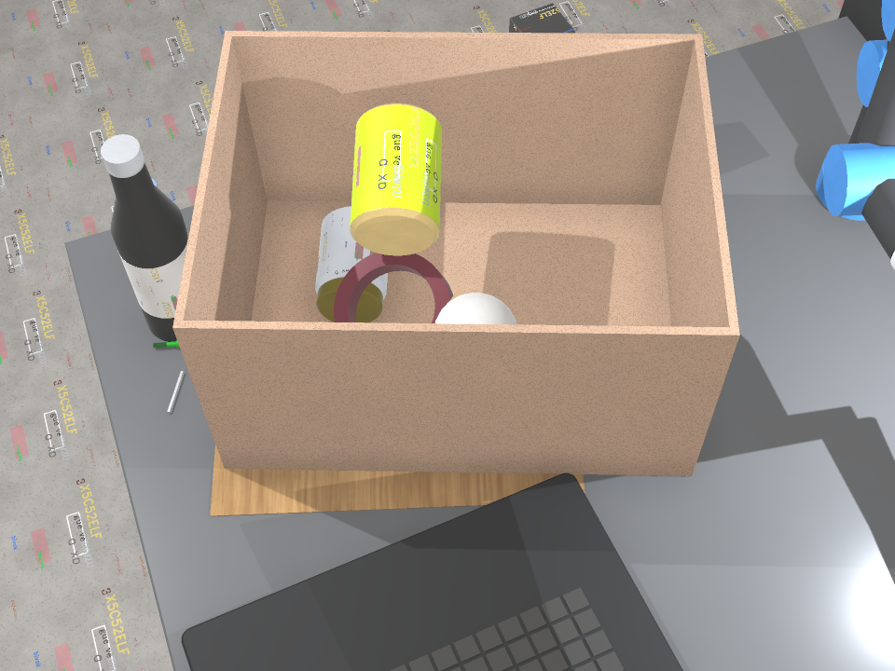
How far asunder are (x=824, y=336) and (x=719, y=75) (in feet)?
1.105

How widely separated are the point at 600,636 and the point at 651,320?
0.311m

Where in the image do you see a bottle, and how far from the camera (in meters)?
[146, 234], 1.000 meters

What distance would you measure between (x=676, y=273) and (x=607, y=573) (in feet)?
0.928

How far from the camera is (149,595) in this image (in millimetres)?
1814

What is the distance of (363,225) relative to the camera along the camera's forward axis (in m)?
0.995

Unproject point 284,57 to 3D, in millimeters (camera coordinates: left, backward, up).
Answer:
(139, -1046, 238)

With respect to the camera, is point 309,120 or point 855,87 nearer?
point 309,120

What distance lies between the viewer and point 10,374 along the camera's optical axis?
6.651ft

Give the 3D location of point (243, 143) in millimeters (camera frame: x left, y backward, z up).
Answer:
(181, -1085, 171)

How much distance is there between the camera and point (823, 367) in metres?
1.100

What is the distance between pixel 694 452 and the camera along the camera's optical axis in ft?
3.301

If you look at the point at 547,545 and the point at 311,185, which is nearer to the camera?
the point at 547,545

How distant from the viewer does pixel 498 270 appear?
115.9cm

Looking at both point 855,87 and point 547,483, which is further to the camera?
point 855,87

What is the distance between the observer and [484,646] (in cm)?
95.1

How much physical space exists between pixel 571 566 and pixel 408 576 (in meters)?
0.131

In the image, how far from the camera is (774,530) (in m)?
1.015
